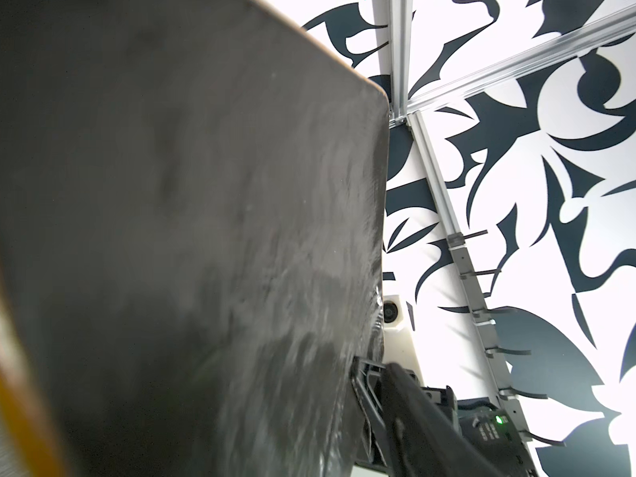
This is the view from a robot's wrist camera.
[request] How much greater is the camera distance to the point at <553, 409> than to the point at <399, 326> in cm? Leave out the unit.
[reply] 29.7
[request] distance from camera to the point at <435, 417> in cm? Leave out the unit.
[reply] 7.1
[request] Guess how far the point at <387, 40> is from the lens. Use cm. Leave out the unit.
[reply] 46.7
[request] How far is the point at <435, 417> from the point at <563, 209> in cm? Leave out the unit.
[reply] 71.5
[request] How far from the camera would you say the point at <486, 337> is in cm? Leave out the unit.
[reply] 60.3
